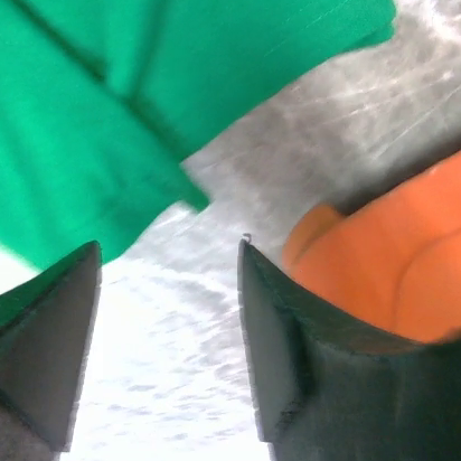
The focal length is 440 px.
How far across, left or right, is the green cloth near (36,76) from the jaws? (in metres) I'd say 0.052 metres left.
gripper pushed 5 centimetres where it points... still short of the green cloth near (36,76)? yes
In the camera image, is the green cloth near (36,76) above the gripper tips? Yes.
